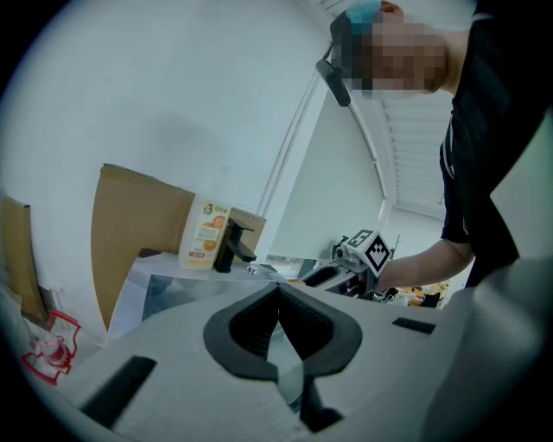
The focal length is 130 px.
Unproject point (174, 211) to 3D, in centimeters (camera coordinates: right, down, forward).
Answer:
(-31.3, -2.4, 33.6)

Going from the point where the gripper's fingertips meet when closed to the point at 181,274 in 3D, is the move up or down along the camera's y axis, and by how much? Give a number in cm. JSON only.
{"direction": "down", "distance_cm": 8.9}

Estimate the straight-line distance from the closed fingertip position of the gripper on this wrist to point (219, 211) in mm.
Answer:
278

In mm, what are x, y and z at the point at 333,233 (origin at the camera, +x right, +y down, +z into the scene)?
(687, 176, 1489)

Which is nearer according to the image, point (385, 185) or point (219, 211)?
point (219, 211)

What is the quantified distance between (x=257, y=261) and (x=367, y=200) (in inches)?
96.35

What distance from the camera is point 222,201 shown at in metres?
0.327

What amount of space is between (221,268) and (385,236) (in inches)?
176.46

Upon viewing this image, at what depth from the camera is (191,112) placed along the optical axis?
31.0cm

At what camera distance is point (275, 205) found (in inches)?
22.79

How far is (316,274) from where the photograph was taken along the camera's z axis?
273 mm

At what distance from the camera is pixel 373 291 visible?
217 mm

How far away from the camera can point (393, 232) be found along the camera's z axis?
3.168 meters

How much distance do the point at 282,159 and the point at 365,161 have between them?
1952 mm

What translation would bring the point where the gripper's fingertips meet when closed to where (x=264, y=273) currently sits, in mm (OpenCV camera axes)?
(-56, 161, 379)

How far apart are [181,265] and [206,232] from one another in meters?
0.118

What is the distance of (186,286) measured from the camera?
274 mm

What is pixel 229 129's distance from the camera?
405 mm

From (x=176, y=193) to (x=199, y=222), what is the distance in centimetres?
14.4

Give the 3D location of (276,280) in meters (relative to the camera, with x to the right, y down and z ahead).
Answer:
(0.000, 0.233, 0.467)

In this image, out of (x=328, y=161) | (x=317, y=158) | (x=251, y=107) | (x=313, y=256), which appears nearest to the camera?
(x=251, y=107)

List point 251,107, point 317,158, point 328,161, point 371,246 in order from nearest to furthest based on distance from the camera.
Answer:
1. point 371,246
2. point 251,107
3. point 317,158
4. point 328,161

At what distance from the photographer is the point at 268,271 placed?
515mm

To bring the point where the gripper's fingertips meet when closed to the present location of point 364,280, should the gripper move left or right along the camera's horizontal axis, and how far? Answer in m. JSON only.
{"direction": "right", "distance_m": 0.163}

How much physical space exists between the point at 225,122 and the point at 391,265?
2.120ft

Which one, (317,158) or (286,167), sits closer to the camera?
(286,167)

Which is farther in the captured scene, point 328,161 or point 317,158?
point 328,161
